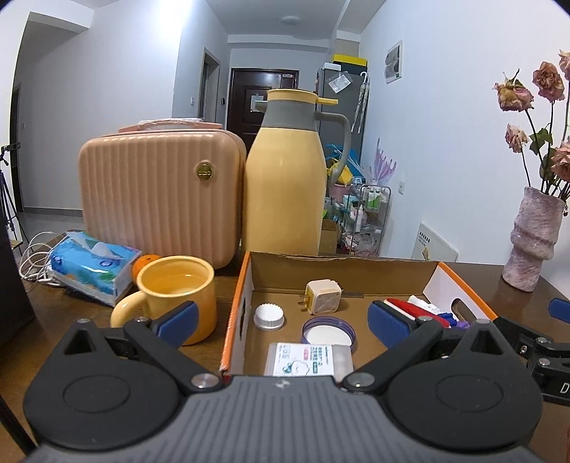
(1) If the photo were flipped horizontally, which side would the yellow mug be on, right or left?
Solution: Right.
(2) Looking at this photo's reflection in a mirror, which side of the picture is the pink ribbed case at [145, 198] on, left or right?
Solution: Right.
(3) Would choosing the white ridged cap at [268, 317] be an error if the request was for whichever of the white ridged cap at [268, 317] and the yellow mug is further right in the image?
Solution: No.
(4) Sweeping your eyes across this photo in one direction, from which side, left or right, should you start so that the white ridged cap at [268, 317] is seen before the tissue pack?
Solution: Right.
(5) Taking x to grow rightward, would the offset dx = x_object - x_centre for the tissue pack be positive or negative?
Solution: Negative.
